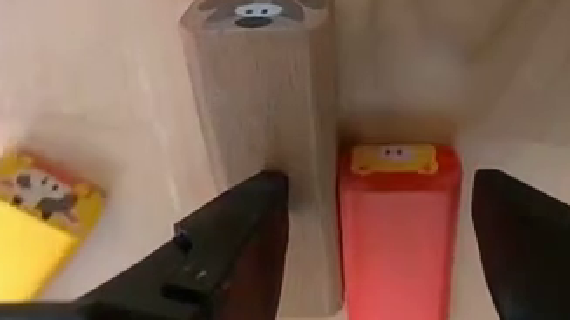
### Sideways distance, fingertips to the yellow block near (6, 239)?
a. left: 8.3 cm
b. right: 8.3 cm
a

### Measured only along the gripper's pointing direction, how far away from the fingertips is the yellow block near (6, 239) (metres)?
0.009 m.

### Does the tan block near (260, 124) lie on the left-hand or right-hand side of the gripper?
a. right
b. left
b

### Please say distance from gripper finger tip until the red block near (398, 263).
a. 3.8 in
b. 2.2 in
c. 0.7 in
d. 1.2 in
c

